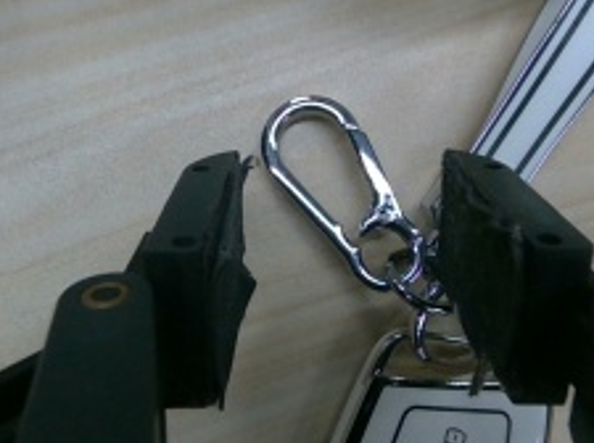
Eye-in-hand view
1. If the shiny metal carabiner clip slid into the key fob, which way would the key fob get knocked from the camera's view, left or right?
right
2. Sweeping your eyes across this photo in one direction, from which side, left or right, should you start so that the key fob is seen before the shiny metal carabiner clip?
right
